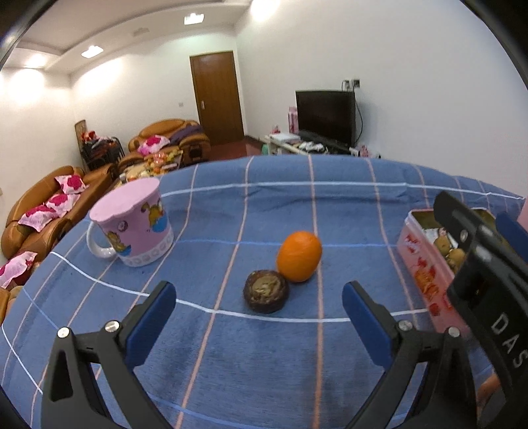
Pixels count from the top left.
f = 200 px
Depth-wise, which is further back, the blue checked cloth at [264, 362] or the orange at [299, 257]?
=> orange
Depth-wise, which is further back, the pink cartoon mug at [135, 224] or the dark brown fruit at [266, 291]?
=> pink cartoon mug
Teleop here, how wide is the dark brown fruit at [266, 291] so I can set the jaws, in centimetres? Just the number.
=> 3.8
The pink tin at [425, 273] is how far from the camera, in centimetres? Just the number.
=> 14.0
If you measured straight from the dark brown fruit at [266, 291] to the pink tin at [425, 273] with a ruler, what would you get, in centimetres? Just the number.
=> 15.4
